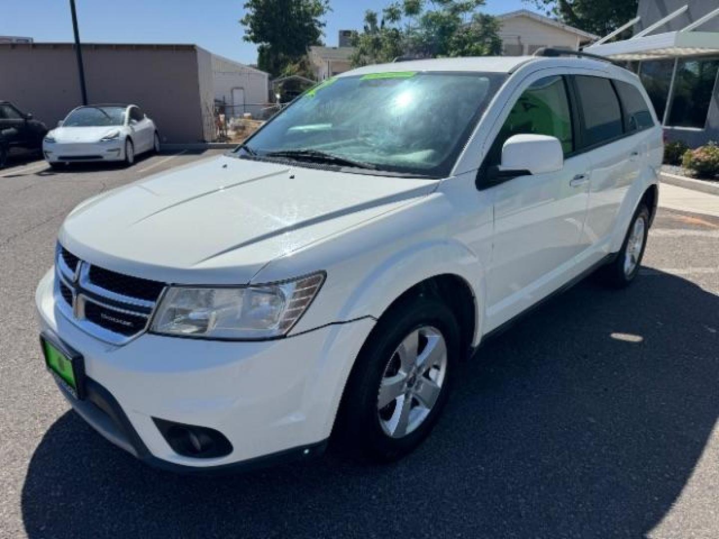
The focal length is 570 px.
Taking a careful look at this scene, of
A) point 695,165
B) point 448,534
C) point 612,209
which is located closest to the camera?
point 448,534

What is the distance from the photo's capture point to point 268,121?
4000 millimetres

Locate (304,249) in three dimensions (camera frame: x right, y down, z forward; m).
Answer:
(-0.20, -0.07, 2.03)

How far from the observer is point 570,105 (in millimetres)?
3643

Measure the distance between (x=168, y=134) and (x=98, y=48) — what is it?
3161 mm

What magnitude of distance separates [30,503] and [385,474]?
1.49 meters

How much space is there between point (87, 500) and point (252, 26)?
52347mm

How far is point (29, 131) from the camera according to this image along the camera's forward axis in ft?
45.3

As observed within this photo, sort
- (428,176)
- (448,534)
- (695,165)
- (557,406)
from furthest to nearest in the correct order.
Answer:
(695,165) → (557,406) → (428,176) → (448,534)

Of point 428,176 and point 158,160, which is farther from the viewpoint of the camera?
point 158,160

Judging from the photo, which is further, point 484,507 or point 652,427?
point 652,427

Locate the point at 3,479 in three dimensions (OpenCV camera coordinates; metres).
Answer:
(-1.55, 0.92, 2.46)

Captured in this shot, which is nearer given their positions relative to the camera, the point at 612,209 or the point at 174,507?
the point at 174,507

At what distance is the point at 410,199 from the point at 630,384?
1932mm

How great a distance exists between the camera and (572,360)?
3641mm

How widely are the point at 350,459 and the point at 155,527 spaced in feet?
2.83

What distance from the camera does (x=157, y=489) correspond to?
242cm

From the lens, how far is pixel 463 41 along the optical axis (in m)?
24.2

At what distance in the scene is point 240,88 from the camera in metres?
37.0

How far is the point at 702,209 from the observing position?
8477mm

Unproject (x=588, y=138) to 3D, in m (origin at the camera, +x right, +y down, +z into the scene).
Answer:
(1.53, -0.87, 3.78)

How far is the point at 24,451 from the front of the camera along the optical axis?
2646 mm

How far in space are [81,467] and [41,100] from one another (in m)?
18.4
